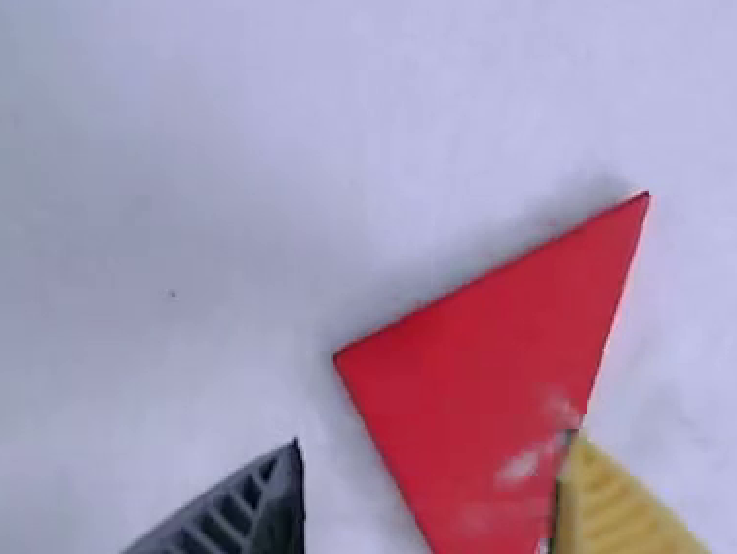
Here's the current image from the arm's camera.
How far is the point at <174, 365> to the red triangle @ <496, 406>? (Unit: mm) No need to be exact.
roughly 64mm
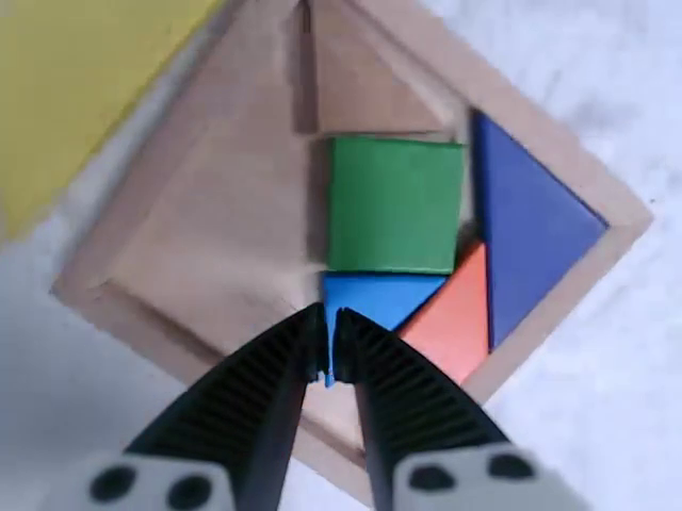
How far is the green square @ <394, 201> to the dark blue triangle @ <528, 224>? (Unit: mm) No need to be exact.
roughly 37mm
